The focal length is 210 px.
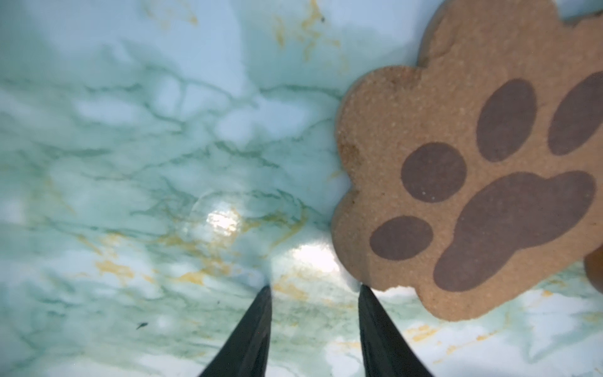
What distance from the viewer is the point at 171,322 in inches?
3.83

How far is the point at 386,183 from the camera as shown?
0.243 feet

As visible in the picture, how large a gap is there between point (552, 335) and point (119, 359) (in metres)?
0.238

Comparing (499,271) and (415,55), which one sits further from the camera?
(499,271)

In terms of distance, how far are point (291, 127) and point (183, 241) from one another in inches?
2.38

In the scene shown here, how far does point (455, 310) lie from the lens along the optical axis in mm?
100

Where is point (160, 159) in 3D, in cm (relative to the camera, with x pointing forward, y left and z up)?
(7.1, 5.2, 0.5)

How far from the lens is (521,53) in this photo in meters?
0.063

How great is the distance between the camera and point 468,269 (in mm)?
91

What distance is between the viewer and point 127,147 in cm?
6.9

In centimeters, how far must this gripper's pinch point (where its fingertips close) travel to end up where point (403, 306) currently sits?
4.8

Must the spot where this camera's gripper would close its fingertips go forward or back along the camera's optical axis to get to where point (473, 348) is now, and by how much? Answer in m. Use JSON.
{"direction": "forward", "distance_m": 0.029}

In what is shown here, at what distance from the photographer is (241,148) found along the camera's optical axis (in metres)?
0.072

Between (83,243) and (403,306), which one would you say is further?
(403,306)

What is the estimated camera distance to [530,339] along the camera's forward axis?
0.125 metres

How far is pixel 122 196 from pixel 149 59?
0.045 meters

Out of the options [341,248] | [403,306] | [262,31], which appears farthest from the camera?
[403,306]

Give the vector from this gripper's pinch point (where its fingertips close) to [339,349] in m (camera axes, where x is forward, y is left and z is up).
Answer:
(0.020, -0.014, -0.037)

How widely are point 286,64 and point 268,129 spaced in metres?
0.020

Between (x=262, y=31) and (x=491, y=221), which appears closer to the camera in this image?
(x=262, y=31)

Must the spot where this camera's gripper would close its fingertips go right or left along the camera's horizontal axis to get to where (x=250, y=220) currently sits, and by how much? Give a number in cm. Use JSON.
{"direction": "left", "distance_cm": 2.4}

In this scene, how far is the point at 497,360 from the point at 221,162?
191 millimetres

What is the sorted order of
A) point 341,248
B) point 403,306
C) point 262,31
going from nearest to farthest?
point 262,31
point 341,248
point 403,306

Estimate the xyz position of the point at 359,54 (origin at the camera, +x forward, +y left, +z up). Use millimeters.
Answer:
(65, -14, 35)

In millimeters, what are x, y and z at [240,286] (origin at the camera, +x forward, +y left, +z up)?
(93, 33, -46)

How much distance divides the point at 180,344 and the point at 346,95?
13.1 centimetres

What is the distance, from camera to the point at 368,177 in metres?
0.073
